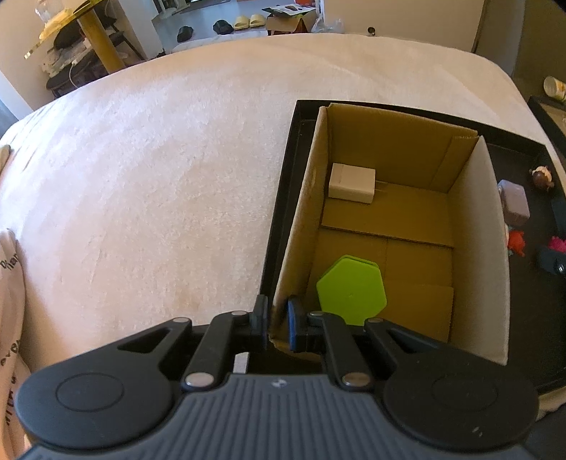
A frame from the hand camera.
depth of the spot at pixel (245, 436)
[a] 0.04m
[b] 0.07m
[a]
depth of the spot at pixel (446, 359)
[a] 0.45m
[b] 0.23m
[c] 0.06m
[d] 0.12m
[c]
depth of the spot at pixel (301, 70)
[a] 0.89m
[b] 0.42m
[b]
